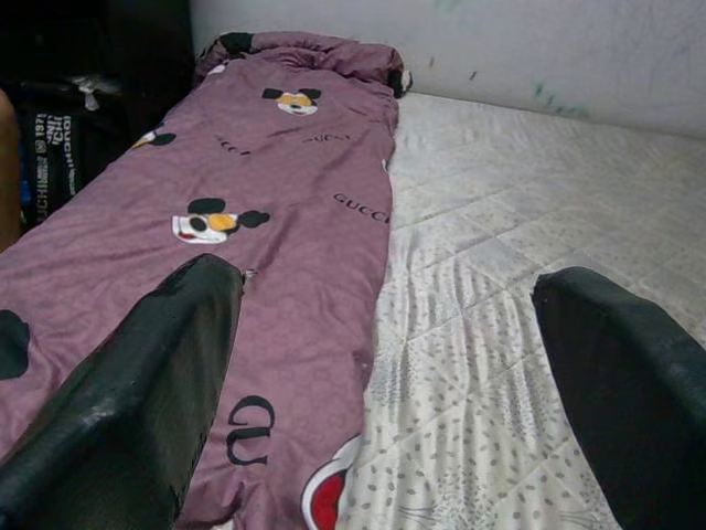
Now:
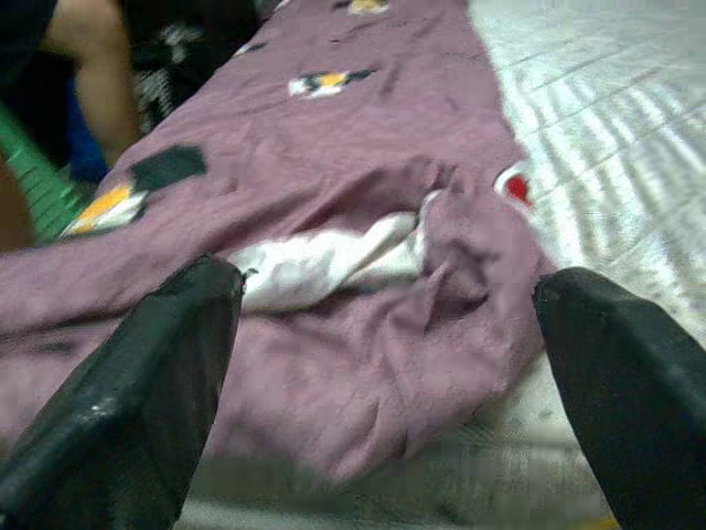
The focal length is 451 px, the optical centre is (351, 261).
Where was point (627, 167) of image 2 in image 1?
[466, 425]
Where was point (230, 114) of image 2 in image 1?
[93, 255]
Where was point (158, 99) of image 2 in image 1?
[62, 144]
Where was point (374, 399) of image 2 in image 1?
out of view
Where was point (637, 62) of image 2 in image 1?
[523, 250]
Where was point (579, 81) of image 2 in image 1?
[464, 268]
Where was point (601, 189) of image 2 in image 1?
[433, 456]
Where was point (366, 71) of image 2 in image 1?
[260, 216]
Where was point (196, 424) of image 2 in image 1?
on the gripper
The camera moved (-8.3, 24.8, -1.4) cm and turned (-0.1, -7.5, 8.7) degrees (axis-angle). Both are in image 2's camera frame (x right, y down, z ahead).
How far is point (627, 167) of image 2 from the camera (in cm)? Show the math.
In image 1: (466, 425)
Lens distortion: small
With the camera's turn undone = (466, 425) rotated by (0.1, 7.5, -8.7) degrees = (556, 407)
Disparity in y = 407 - 167 = 240 px
Pixels from centre = 407 - 261 = 146 px
Depth = (focal length × move down - pixels from centre × move ahead) / disparity = (451 × 24.8 - 146 × (-1.4)) / 240 = (11184.8 - (-204.4)) / 240 = 11389.2 / 240 = 47.5 cm
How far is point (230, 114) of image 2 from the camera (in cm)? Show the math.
In image 1: (93, 255)
Lens distortion: small
With the camera's turn undone = (93, 255) rotated by (0.1, 7.5, -8.7) degrees = (168, 287)
Disparity in y = 287 - 114 = 173 px
Pixels from centre = 287 - 261 = 26 px
Depth = (focal length × move down - pixels from centre × move ahead) / disparity = (451 × 24.8 - 26 × (-1.4)) / 173 = (11184.8 - (-36.4)) / 173 = 11221.2 / 173 = 64.9 cm
